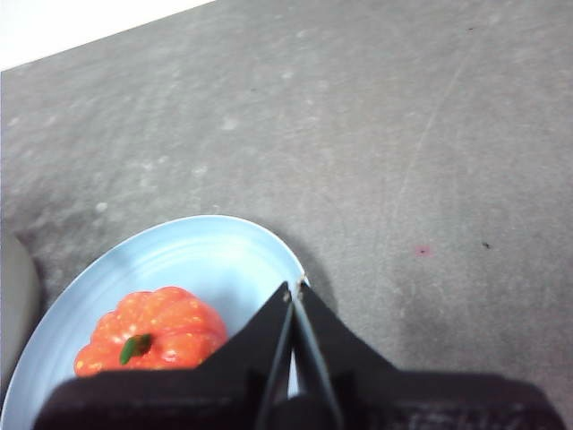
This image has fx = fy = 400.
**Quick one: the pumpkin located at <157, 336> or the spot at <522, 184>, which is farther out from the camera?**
The spot at <522, 184>

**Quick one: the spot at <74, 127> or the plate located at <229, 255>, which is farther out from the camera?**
The spot at <74, 127>

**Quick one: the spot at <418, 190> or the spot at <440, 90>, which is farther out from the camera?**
The spot at <440, 90>

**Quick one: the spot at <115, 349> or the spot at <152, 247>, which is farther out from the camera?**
The spot at <152, 247>

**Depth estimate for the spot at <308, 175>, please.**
0.330 metres

